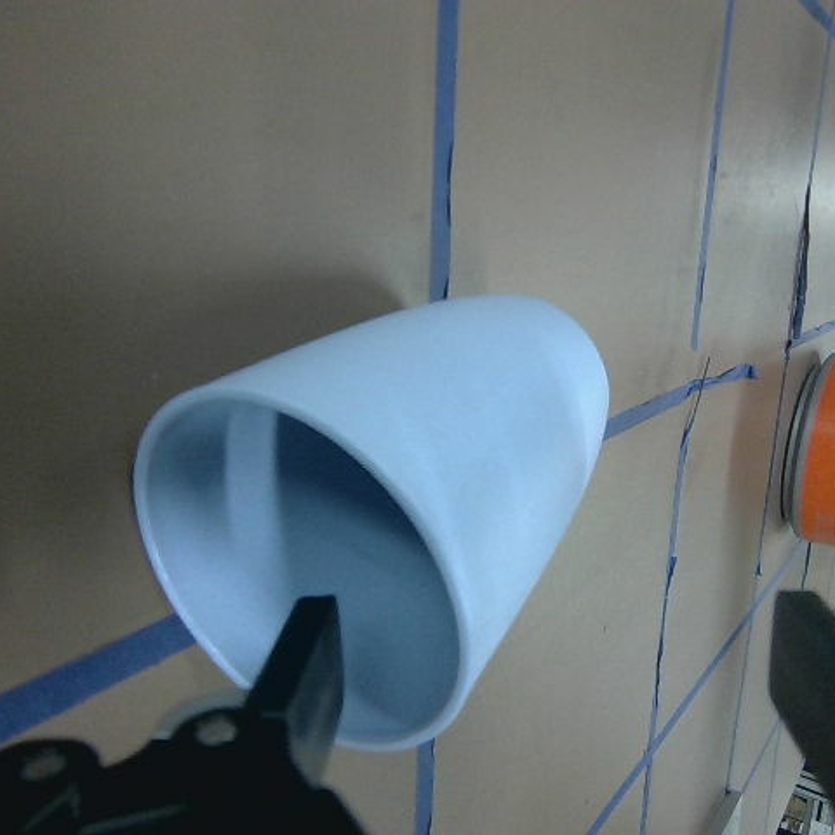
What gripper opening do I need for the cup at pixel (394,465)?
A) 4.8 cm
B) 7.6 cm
B
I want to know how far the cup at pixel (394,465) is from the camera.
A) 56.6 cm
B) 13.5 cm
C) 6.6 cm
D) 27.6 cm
B
